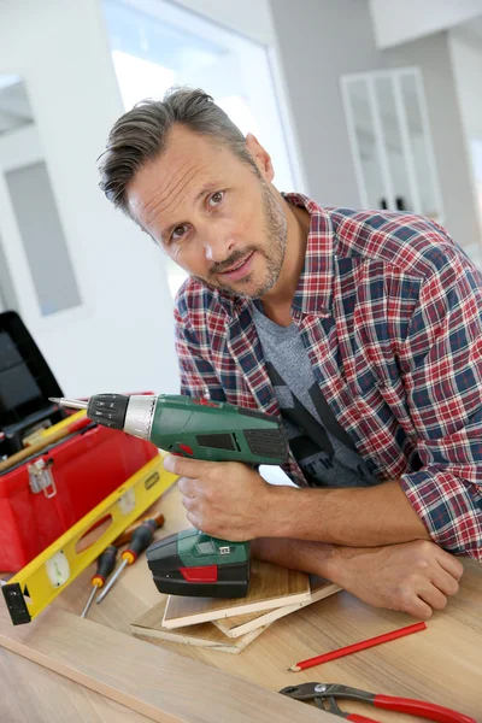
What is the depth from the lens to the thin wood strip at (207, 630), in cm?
91.3
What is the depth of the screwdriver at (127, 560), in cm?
120.6
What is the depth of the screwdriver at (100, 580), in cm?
115.0
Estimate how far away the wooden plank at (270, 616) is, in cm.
88.1
